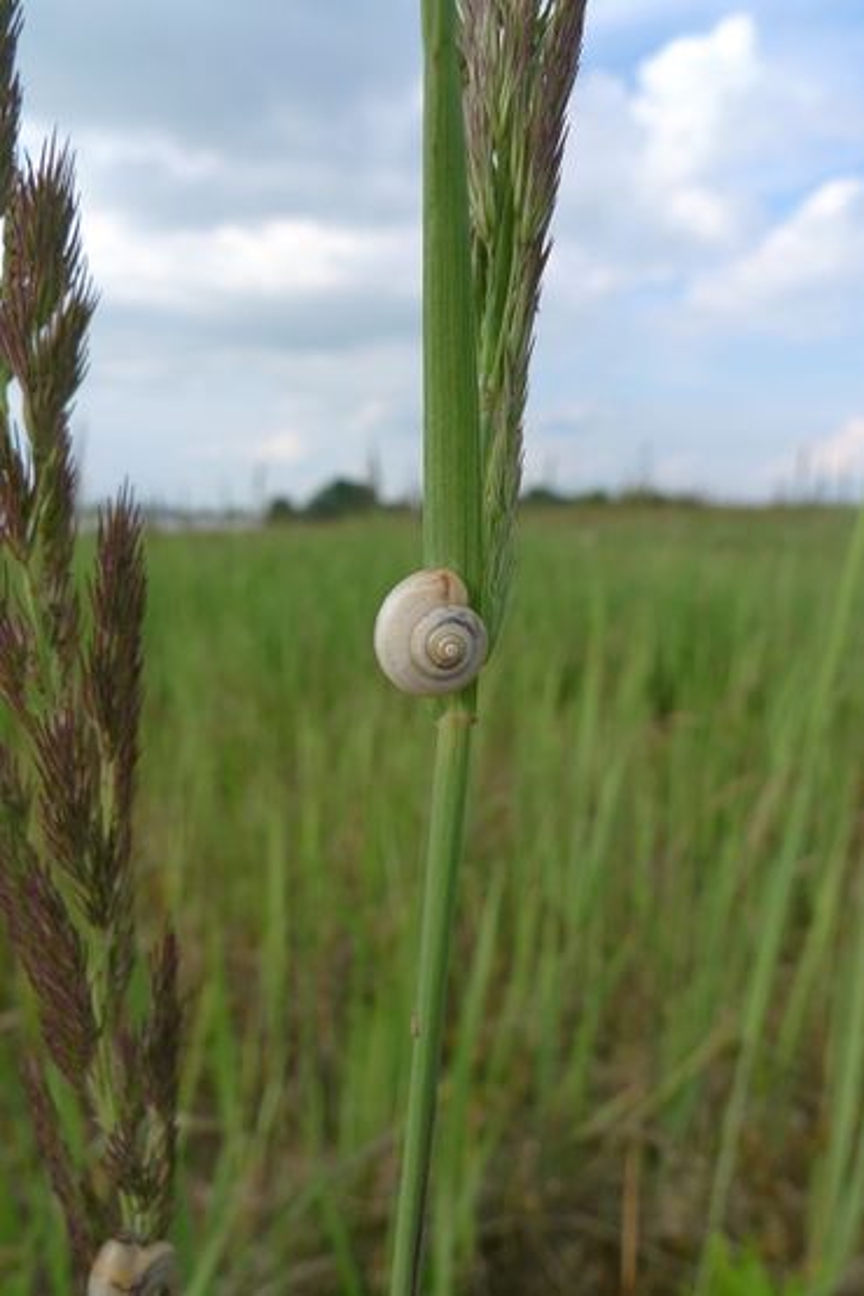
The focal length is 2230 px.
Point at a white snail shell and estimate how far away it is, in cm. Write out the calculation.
Location: (430, 633)
Edge pixels: (423, 570), (433, 694)
Size in pixels = sqrt((433 - 423)^2 + (694 - 570)^2) = 124 px
True size: about 1.5 cm
Depth = focal length * true size / size in pixels = 2230 * 1.5 / 124 = 27.0 cm
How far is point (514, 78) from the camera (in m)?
0.269
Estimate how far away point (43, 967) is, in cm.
27.1
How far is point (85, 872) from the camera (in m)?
0.271
